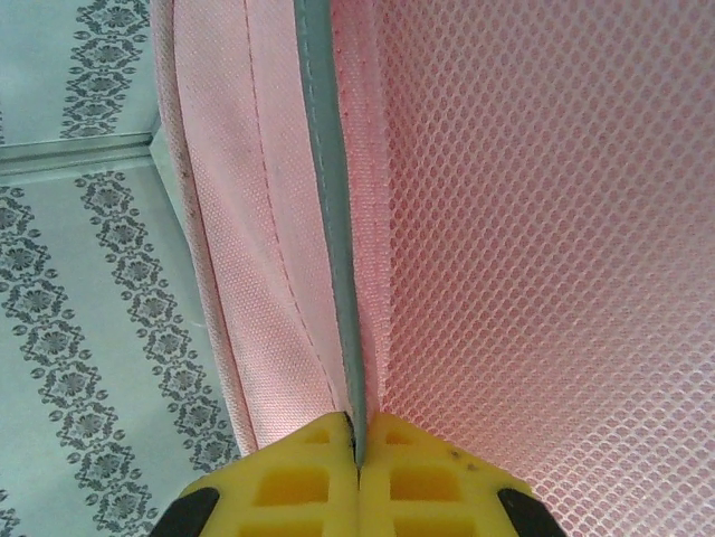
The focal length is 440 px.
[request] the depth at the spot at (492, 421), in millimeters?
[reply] 103 mm
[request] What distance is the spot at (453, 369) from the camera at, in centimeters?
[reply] 10.6 cm
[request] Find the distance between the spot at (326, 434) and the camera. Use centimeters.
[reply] 8.1 cm
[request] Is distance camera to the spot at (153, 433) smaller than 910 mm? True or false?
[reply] true
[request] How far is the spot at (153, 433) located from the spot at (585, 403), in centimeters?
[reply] 66.6 cm
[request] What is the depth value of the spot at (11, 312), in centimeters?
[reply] 56.1 cm
